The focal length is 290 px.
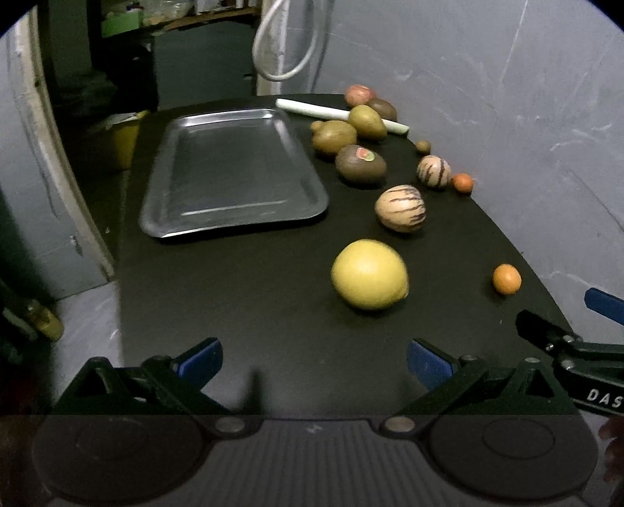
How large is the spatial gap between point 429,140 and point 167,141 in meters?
0.434

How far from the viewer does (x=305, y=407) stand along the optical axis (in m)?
0.195

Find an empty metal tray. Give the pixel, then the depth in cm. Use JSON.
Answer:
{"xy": [234, 172], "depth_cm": 35.3}

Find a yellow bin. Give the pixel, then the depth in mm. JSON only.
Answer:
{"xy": [125, 137], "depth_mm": 1287}

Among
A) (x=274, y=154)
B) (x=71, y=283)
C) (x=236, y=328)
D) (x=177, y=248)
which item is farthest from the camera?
(x=71, y=283)

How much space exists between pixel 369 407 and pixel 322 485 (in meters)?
0.177

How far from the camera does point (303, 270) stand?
0.271 m

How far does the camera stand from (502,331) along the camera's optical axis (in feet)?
0.831

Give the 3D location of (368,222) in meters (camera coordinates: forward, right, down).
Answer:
(0.323, 0.061, -0.053)

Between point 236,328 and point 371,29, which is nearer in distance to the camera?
point 236,328

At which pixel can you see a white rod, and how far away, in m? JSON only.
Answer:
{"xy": [339, 114], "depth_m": 0.468}

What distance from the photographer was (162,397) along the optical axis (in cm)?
7.5

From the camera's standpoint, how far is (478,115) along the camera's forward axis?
0.334 metres

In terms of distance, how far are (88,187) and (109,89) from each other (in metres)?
0.624

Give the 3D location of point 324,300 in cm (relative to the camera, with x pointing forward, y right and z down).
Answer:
(25.3, 0.8, 2.7)

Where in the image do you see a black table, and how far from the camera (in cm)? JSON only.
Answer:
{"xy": [254, 312], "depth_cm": 23.8}

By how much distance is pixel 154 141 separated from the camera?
39.2 centimetres

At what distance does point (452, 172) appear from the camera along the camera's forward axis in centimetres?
42.2

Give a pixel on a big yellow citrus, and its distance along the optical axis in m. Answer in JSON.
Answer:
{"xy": [369, 274], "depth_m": 0.217}

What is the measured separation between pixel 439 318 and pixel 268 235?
18.9 centimetres

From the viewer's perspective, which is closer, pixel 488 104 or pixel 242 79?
pixel 488 104

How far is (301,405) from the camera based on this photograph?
19.6 centimetres
